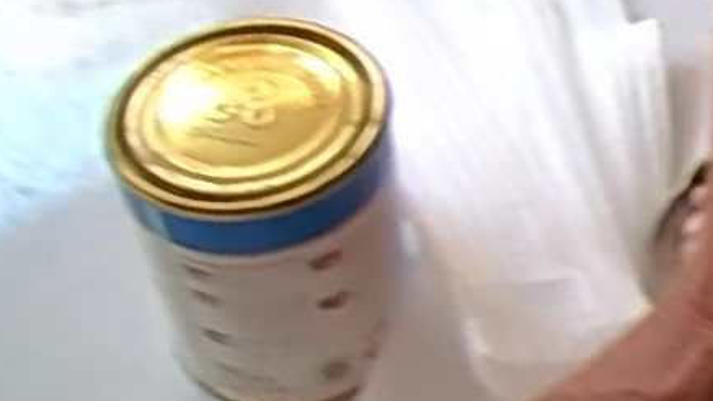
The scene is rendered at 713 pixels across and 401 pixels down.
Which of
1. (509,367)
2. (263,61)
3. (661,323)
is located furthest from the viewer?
(263,61)

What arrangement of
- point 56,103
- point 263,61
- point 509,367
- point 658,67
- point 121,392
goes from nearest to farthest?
point 509,367 < point 263,61 < point 121,392 < point 658,67 < point 56,103

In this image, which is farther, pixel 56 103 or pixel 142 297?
pixel 56 103

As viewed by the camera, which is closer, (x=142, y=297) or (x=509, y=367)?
(x=509, y=367)

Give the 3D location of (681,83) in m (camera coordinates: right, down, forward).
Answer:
(0.166, -0.060, 0.631)

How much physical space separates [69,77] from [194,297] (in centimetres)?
27.0

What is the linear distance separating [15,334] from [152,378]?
0.247ft

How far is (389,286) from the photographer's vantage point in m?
0.50

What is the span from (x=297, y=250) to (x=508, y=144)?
139mm

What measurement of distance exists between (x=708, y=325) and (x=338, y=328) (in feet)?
0.66

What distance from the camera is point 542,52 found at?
0.63m

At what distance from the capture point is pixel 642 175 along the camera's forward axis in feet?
1.93

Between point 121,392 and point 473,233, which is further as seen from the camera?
point 121,392

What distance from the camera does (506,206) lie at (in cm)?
52.1

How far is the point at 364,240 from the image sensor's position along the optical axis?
480 millimetres

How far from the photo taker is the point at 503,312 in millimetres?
458

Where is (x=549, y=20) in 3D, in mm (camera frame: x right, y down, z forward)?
(101, -95, 650)

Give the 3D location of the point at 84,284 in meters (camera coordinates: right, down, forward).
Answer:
(-0.123, 0.038, 0.572)

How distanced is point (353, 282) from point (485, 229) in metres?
0.06

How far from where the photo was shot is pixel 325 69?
48.6cm

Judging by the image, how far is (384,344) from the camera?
1.682ft

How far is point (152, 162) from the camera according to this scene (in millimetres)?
463

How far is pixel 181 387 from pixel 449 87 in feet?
0.62
